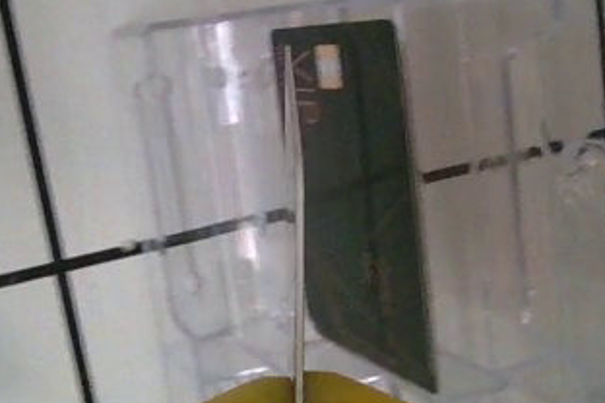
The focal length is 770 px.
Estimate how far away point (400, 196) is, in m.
0.177
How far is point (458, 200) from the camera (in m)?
0.264
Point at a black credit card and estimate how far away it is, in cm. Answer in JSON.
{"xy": [367, 305], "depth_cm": 19.3}
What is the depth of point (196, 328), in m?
0.239
